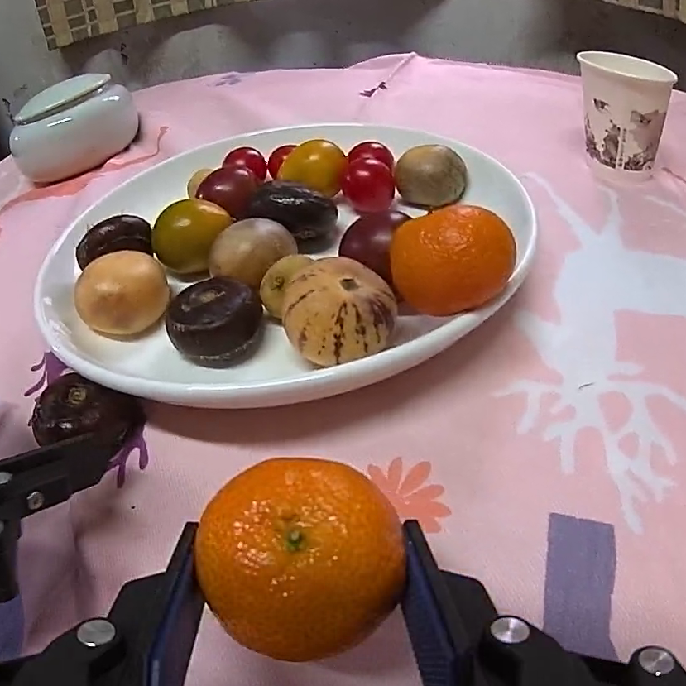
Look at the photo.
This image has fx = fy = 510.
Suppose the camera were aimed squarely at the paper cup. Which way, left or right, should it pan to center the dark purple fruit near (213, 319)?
left
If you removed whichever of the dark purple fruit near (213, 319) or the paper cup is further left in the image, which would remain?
the paper cup
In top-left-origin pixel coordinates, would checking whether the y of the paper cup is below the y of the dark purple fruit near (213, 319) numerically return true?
yes
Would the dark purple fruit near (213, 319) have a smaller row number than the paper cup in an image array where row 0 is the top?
no
